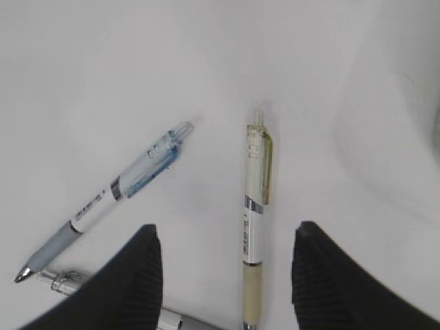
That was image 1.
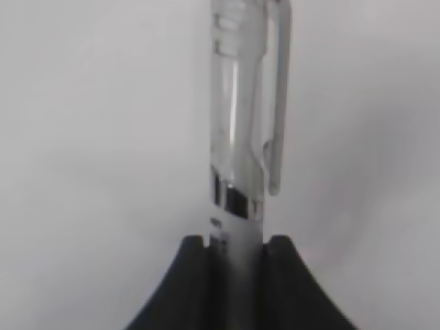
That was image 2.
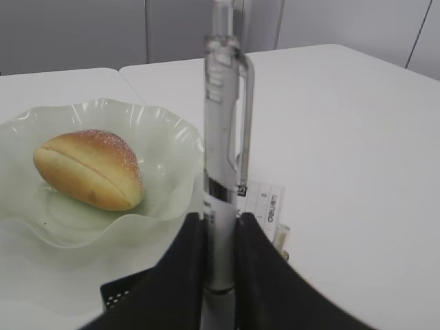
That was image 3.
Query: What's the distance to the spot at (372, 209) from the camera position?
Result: The spot at (372, 209) appears at a camera distance of 35.8 cm.
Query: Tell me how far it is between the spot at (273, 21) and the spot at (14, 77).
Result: The vector from the spot at (273, 21) to the spot at (14, 77) has a length of 89.3 cm.
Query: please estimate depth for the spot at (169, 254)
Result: Seen from the camera, the spot at (169, 254) lies at a depth of 8.9 cm.
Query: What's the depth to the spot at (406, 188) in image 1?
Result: The scene depth at the spot at (406, 188) in image 1 is 24.3 cm.
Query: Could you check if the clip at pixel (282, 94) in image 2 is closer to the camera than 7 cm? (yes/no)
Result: No
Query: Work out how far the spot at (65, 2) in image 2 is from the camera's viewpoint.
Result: The spot at (65, 2) in image 2 sits 14.7 cm from the camera.
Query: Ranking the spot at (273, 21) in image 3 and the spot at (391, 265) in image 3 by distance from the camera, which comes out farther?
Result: Comparing the spot at (391, 265) in image 3 and the spot at (273, 21) in image 3, the more distant object is the spot at (273, 21) in image 3.
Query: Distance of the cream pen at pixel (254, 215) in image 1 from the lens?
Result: The cream pen at pixel (254, 215) in image 1 lies at roughly 24.4 cm from the camera.
